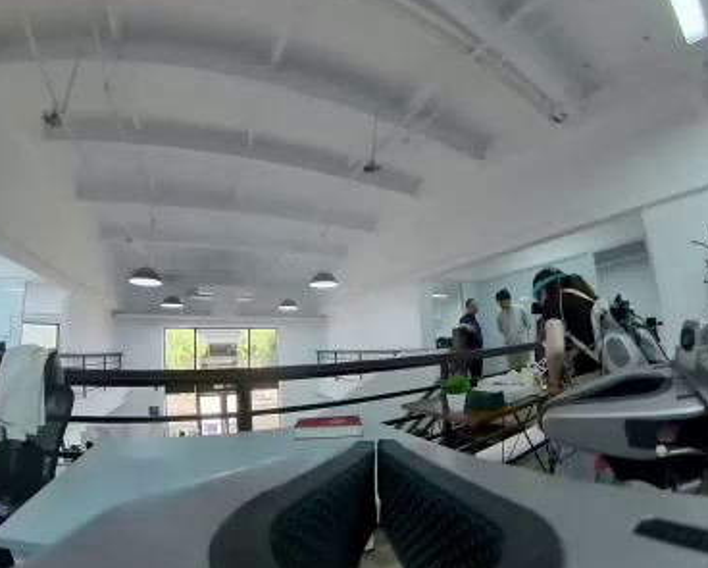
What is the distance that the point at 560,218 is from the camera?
2.86 meters

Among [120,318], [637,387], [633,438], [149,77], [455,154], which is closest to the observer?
[633,438]

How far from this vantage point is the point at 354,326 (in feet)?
22.32

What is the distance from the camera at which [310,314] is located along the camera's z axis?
7.27 metres

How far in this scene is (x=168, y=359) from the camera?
582.2 centimetres

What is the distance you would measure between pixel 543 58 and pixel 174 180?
5116 mm

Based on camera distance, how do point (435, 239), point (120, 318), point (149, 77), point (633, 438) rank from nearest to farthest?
point (633, 438) → point (149, 77) → point (435, 239) → point (120, 318)

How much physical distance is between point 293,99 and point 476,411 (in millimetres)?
3536

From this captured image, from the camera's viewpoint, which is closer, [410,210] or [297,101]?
[297,101]

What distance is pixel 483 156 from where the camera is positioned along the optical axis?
3.75 meters

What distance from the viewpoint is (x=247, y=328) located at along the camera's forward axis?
6606mm

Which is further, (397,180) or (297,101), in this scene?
(397,180)

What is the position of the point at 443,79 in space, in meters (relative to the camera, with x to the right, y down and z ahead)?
(0.911, -2.194, 2.677)

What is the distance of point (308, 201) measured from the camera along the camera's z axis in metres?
5.36

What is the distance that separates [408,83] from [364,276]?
4.19 meters

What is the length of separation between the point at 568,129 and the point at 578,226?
3.914 feet

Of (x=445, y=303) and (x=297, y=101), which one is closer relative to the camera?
(x=297, y=101)

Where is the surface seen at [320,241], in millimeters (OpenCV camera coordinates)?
(-782, -984, 6694)

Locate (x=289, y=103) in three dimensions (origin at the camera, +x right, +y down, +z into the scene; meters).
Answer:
(-0.769, -2.110, 3.099)

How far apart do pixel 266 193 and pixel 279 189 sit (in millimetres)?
283

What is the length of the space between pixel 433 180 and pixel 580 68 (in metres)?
2.86

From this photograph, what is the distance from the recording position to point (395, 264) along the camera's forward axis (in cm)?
559.9

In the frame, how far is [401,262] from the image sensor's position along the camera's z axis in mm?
5449
